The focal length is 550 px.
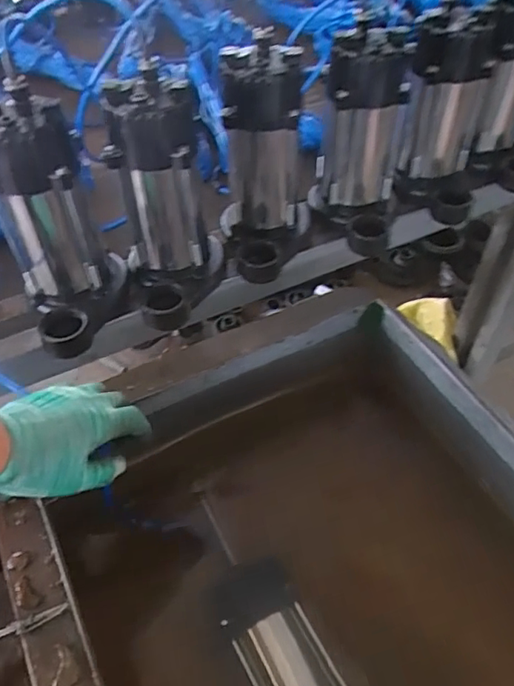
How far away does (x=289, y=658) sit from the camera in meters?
0.539

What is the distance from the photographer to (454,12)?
0.657 m

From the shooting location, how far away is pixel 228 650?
0.541 meters

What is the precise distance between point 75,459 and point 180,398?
0.175 metres

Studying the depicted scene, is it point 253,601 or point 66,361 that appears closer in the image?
point 253,601

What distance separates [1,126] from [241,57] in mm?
255

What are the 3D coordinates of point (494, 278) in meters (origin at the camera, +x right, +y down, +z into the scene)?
(0.475, -0.128, 1.102)

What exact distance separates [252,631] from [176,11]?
44.82 inches

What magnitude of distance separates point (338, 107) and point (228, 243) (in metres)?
0.209

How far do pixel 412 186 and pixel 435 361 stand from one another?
282mm

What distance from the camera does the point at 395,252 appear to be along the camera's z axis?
1706 millimetres

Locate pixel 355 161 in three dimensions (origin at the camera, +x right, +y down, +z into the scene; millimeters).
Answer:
(125, -229, 695)

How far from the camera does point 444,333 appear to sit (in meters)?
1.304

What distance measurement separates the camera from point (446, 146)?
74.3 centimetres

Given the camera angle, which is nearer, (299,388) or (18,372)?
(18,372)

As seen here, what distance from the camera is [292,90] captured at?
0.564 meters

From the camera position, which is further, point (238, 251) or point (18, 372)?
point (238, 251)

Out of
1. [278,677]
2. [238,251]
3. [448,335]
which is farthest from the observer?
[448,335]

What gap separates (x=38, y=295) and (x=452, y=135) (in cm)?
56.3

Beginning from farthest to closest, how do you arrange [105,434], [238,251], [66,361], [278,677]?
1. [238,251]
2. [66,361]
3. [278,677]
4. [105,434]

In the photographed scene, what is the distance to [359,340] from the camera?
0.697 meters

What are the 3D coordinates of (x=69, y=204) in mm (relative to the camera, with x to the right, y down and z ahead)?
(-189, -140, 555)

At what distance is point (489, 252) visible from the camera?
3.567 feet
